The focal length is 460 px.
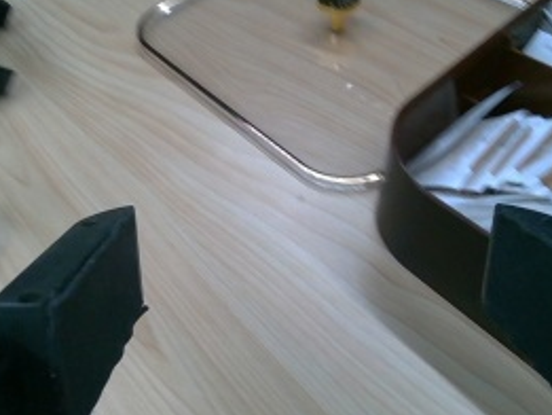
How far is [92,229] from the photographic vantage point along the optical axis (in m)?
0.09

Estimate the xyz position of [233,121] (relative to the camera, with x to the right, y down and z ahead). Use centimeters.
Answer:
(-2.9, -5.8, 30.7)

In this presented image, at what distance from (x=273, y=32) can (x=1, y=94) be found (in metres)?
0.21

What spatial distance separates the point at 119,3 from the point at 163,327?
0.31 m

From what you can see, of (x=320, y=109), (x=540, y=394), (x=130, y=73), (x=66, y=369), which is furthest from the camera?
(x=130, y=73)

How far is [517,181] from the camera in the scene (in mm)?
223

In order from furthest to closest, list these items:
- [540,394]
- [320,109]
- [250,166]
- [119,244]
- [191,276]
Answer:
[320,109]
[250,166]
[191,276]
[540,394]
[119,244]

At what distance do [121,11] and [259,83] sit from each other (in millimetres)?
159

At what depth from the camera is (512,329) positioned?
0.294 ft

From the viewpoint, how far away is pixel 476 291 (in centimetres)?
20.6

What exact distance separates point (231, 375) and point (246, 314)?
30 mm

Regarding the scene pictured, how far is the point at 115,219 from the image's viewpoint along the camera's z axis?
89 millimetres

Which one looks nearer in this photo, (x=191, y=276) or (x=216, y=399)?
(x=216, y=399)

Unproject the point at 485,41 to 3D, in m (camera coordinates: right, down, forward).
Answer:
(0.112, -0.089, 0.244)

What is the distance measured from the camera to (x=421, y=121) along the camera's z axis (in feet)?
0.75

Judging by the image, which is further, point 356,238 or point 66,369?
point 356,238

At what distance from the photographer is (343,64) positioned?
0.34 meters

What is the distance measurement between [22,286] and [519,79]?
0.894ft

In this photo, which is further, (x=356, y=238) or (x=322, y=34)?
(x=322, y=34)

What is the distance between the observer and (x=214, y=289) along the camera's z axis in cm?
23.8

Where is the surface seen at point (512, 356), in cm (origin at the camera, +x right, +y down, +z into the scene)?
(10.9, 6.8, 21.2)

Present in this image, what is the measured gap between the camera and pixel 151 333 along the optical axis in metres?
0.23

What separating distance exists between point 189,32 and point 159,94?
0.07 meters
